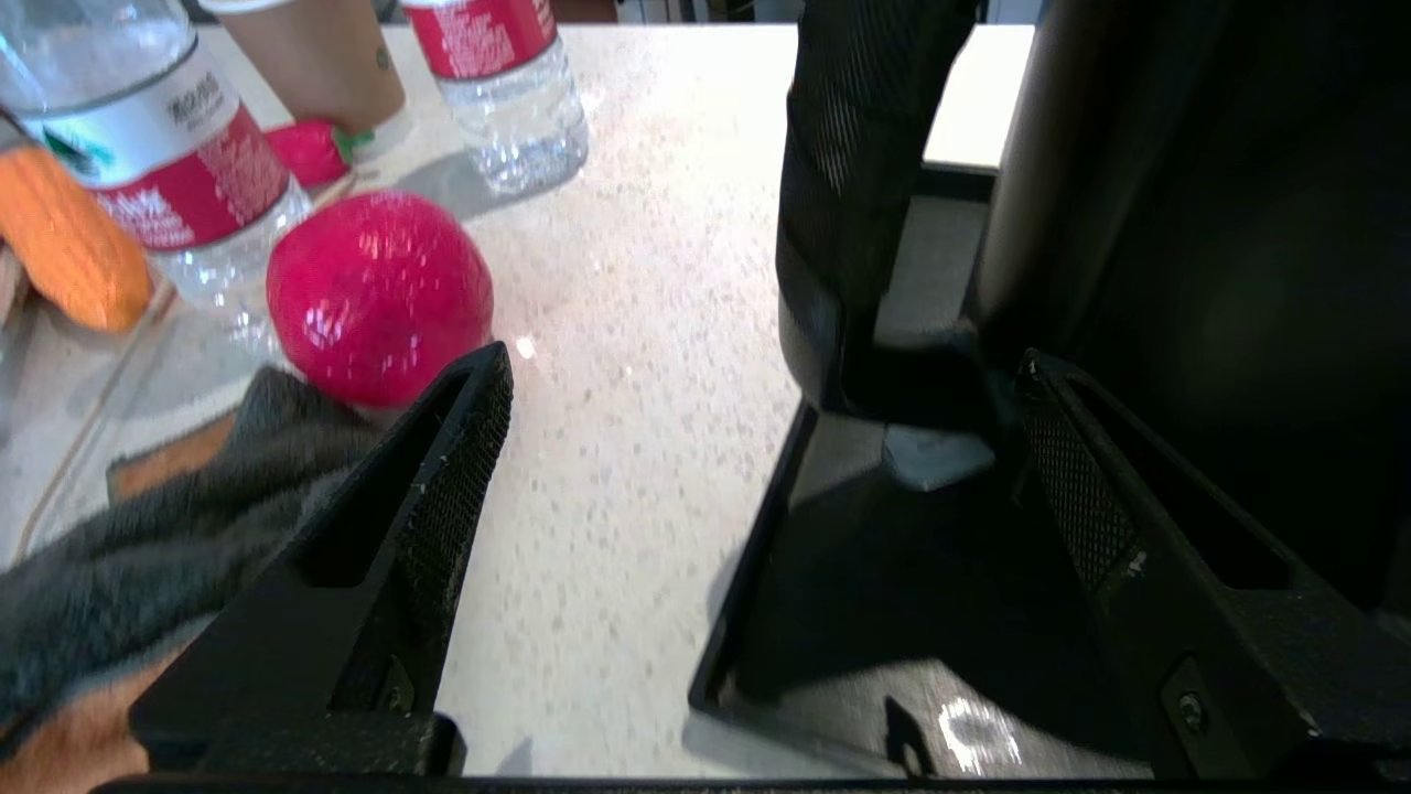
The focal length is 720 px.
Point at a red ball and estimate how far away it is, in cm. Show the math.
Location: (379, 293)
Endpoints: (291, 361), (463, 231)
Size in pixels = √((463 - 291)² + (361 - 231)²) = 216 px
Physical size ≈ 7.6 cm
Distance = focal length · physical size / size in pixels = 720 · 7.6 / 216 = 25.3 cm
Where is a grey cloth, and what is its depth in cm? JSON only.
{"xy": [110, 593], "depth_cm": 19.4}
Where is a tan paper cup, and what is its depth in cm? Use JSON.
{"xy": [311, 42], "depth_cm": 36.2}
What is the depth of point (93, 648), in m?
0.19
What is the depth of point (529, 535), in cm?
24.5
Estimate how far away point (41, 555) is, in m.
0.20
